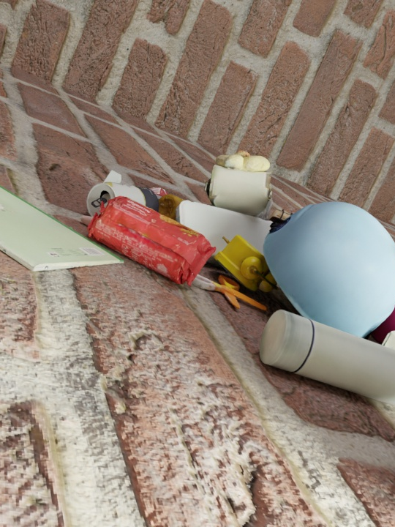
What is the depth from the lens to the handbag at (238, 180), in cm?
119.1
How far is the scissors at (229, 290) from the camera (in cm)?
95.4
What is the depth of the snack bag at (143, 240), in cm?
91.1
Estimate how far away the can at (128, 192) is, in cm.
105.2
